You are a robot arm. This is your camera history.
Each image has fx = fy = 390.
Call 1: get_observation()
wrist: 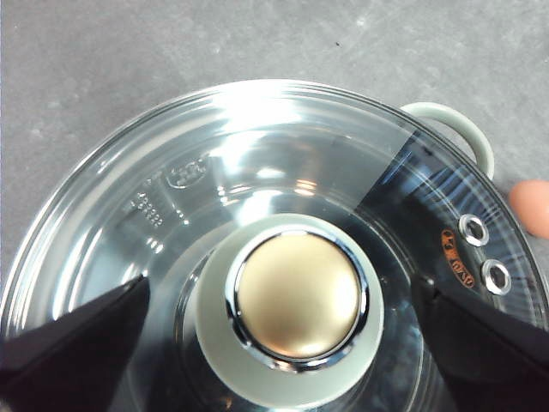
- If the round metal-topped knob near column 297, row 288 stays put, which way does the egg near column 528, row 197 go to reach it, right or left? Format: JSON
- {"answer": "left"}
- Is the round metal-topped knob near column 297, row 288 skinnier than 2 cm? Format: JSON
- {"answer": false}
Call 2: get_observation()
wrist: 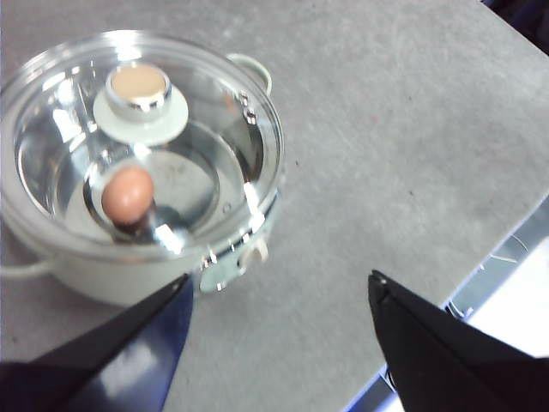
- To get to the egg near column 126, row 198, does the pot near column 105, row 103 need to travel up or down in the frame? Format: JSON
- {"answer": "down"}
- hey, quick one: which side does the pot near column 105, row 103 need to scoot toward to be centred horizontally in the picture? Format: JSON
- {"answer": "right"}
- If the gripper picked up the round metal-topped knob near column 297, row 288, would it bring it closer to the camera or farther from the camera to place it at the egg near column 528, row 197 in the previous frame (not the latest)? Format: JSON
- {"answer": "farther"}
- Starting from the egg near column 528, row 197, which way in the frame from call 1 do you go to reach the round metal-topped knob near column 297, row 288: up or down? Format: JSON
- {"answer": "down"}
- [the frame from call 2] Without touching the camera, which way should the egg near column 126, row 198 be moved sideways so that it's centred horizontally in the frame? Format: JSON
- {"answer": "right"}
